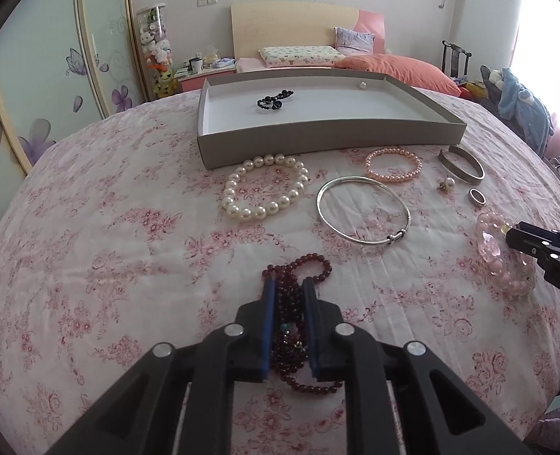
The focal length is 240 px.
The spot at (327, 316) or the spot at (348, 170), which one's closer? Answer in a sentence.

When the spot at (348, 170) and the spot at (327, 316) are compared by distance to the camera, the closer is the spot at (327, 316).

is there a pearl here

yep

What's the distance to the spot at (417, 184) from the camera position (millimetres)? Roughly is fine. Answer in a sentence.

Relative to the camera, the spot at (417, 184) sits at a depth of 184 millimeters.

